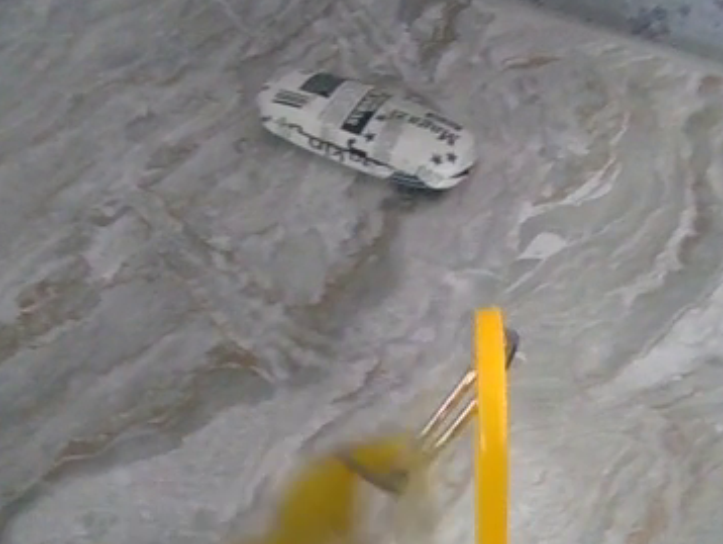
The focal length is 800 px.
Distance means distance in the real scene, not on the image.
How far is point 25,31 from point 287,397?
0.397 metres

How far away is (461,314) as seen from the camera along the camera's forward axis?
0.521 m

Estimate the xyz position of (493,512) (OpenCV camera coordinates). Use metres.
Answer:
(0.013, 0.024, 0.076)

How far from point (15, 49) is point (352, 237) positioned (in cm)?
32.4

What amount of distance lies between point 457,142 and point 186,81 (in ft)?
0.746

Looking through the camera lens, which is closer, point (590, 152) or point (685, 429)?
point (685, 429)

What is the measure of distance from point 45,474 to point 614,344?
1.156 feet

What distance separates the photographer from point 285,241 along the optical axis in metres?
0.560

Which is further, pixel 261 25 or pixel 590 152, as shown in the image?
pixel 261 25

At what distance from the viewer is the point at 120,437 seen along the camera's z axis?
19.10 inches

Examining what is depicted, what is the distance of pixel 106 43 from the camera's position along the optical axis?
676 millimetres

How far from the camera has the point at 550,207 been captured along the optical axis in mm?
567

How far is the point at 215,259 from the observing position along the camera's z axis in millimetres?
553

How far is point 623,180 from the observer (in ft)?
1.898

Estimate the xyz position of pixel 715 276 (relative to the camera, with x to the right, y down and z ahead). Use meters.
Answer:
(0.248, 0.002, 0.528)

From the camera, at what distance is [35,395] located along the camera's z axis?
1.653 ft

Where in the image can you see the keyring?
(455, 411)

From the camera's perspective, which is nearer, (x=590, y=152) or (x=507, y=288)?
(x=507, y=288)
